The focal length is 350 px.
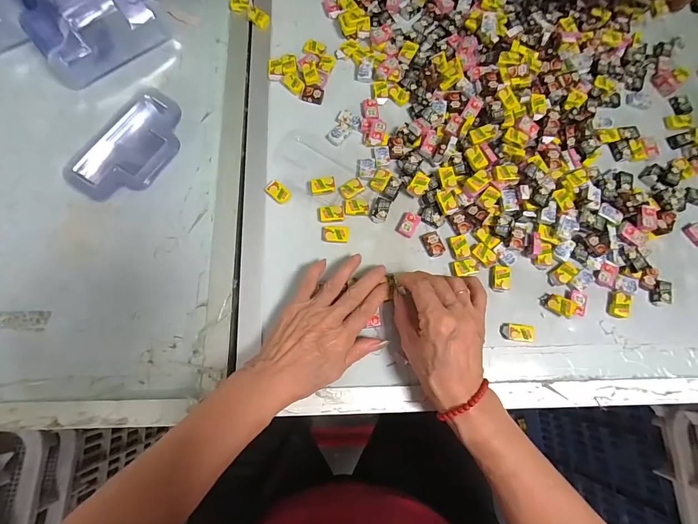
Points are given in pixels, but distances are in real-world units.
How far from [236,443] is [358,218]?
0.243 metres

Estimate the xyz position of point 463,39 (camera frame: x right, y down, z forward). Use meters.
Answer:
(0.144, -0.281, 0.443)

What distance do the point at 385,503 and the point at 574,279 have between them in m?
0.308

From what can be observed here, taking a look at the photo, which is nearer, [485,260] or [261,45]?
[485,260]

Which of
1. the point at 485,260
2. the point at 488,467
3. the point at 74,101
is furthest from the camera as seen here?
the point at 74,101

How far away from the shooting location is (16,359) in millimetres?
354

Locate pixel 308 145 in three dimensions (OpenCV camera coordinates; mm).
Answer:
(-48, -138, 418)

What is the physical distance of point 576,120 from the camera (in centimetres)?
40.6

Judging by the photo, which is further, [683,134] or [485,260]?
[683,134]

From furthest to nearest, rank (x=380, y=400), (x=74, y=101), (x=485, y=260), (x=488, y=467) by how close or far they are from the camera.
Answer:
(x=74, y=101) → (x=485, y=260) → (x=380, y=400) → (x=488, y=467)

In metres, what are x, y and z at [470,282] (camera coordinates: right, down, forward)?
(0.118, 0.020, 0.343)

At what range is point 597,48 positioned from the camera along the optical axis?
45.0 centimetres

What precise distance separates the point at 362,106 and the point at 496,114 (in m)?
0.156

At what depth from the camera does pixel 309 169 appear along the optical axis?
40.9 centimetres

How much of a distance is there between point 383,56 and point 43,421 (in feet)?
1.796

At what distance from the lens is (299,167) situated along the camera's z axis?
16.09 inches

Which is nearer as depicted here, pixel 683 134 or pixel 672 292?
pixel 672 292

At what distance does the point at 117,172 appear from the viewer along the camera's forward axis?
1.272 feet

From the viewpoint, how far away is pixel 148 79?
44.0 cm

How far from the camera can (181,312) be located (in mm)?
369

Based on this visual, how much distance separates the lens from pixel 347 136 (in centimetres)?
41.6

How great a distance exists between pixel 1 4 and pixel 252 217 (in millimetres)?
379

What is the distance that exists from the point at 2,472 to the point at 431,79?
0.703 meters
